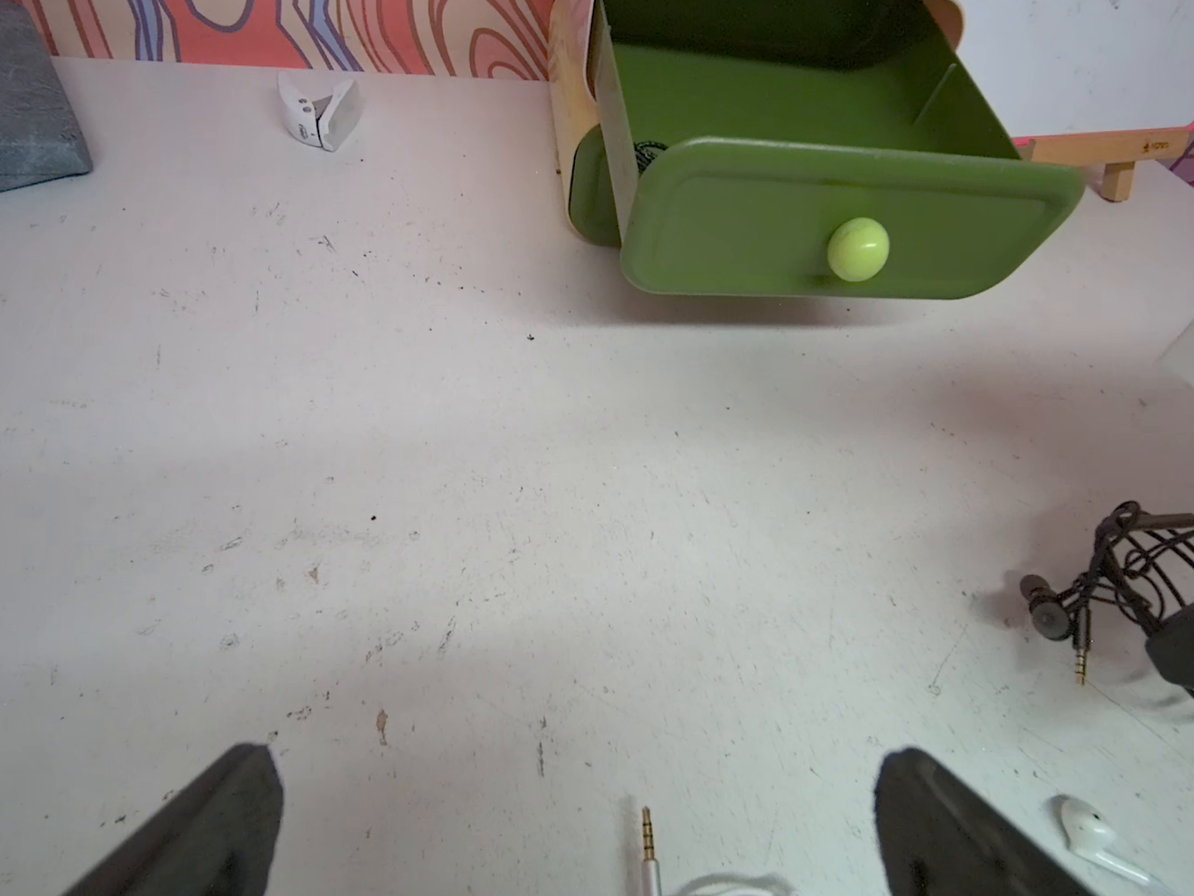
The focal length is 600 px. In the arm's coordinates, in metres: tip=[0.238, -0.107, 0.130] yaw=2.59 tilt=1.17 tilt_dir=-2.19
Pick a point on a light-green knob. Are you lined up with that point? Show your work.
Light-green knob: pixel (858, 250)
Going straight down, the gripper lands at: (533, 877)
Offset right in the picture: about 0.115 m
Offset up in the picture: about 0.191 m
Picture right, in the arm's axes = (cos(yaw), sin(yaw)) = (cos(2.59), sin(2.59)) = (-0.852, 0.524)
Picture up, in the arm's axes = (-sin(yaw), cos(yaw)) = (-0.524, -0.852)
Move = offset right * picture right + offset up * picture up = 0.115 * (-0.852, 0.524) + 0.191 * (-0.524, -0.852) = (-0.198, -0.102) m
Target = tip + move = (0.238, -0.107) + (-0.198, -0.102) = (0.040, -0.209) m
Distance to move = sqrt((-0.198)^2 + (-0.102)^2) = 0.223 m
Lined up (within 0.02 m)? 0.223 >= 0.02, so no
